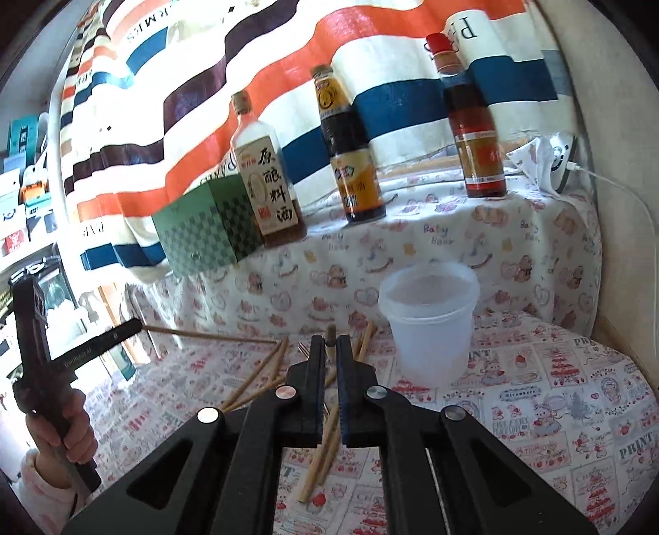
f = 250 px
As far as I can tell, point (516, 434) is 135 mm from the camera.
In camera coordinates, point (160, 92) has a depth of 356 mm.
Point (148, 336) appears at a camera distance of 575 mm.
As far as I can tell, point (345, 481) is 154 mm from the camera.
